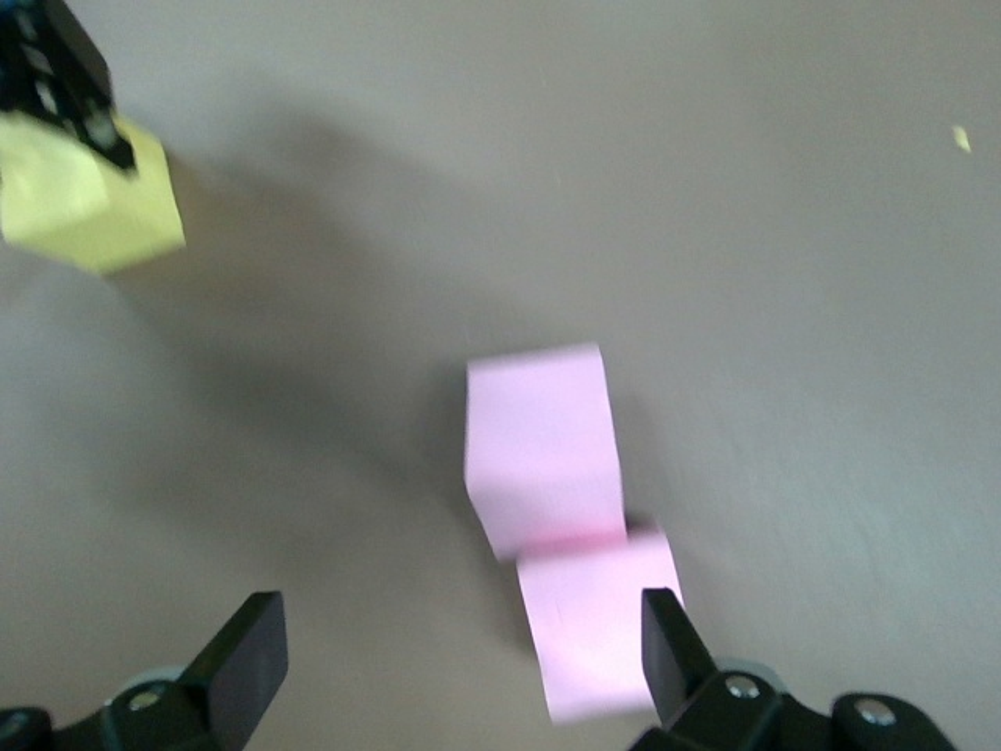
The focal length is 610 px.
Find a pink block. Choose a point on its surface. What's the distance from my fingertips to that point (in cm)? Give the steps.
Where the fingertips would meet: at (464, 598), depth ≈ 16.4 cm
Pink block: at (543, 481), depth ≈ 23.7 cm
Forward = object depth − fingertip depth = 23.7 − 16.4 = 7.3 cm
Right of the fingertips ≈ 2.6 cm
Down from the fingertips ≈ -1.9 cm
Distance = √(forward² + right² + down²) = √(7.3² + 2.6² + (-1.9)²) = 8.0 cm
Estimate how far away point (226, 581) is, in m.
0.322
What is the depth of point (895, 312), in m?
0.288
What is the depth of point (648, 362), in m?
0.303
